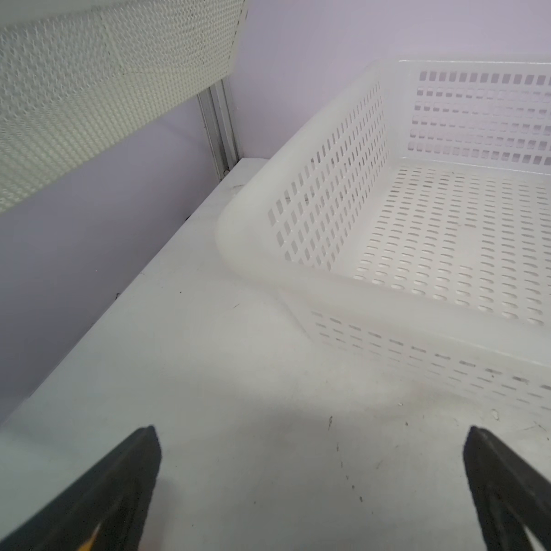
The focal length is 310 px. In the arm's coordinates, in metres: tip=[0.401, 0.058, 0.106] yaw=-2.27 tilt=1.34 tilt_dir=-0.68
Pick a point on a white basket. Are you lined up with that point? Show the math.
White basket: pixel (501, 226)
Spot straight below the gripper: (324, 531)
Gap right in the image ≈ 0.172 m
Gap up in the image ≈ 0.203 m
Image right, in the arm's axes = (cos(yaw), sin(yaw)) = (cos(-2.27), sin(-2.27)) = (-0.644, -0.765)
Image up, in the arm's axes = (-sin(yaw), cos(yaw)) = (0.765, -0.644)
Move = gap right × image right + gap up × image up = 0.172 × (-0.644, -0.765) + 0.203 × (0.765, -0.644) = (0.045, -0.262) m
Target = tip + move = (0.401, 0.058) + (0.045, -0.262) = (0.446, -0.204) m
Distance to move = √(0.045² + (-0.262)²) = 0.266 m
Lined up (within 0.02 m)? 0.266 ≥ 0.02, so no
